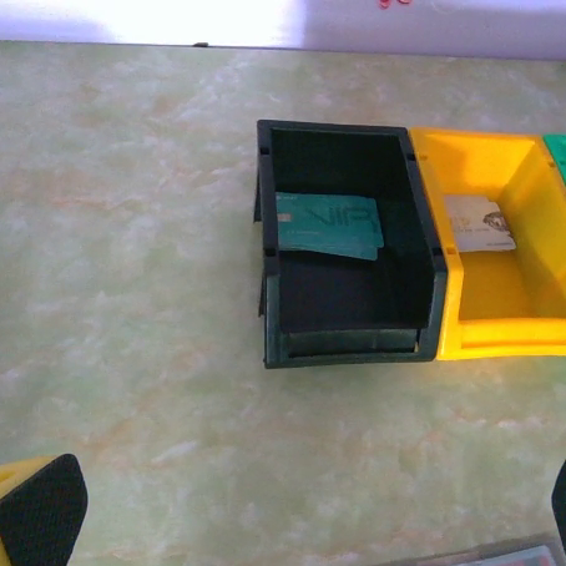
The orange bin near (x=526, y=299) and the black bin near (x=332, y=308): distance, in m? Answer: ~0.167 metres
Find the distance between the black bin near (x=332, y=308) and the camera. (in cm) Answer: ~38.0 centimetres
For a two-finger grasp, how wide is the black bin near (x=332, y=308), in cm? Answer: ~11.8 centimetres
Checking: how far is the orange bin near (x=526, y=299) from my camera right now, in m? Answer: ~0.409 metres
